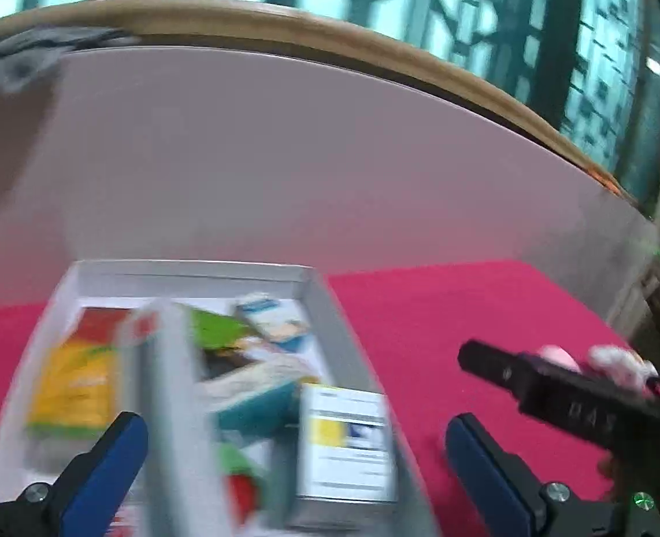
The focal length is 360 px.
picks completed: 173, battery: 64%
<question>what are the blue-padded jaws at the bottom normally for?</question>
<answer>Gripping and picking up objects</answer>
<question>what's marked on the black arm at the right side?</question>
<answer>Pale lettering, partly blurred</answer>
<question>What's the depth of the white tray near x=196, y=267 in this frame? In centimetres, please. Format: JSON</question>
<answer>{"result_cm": 34}</answer>
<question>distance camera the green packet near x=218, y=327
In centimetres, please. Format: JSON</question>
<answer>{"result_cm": 29}</answer>
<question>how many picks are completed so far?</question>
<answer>173 picks are completed so far.</answer>
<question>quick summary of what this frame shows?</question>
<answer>A robot gripper with blue-padded fingers is over an open white box of assorted packaged items on a bright pink surface, with a curved pale panel behind it.</answer>
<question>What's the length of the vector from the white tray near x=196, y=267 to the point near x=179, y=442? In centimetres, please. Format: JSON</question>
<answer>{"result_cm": 23}</answer>
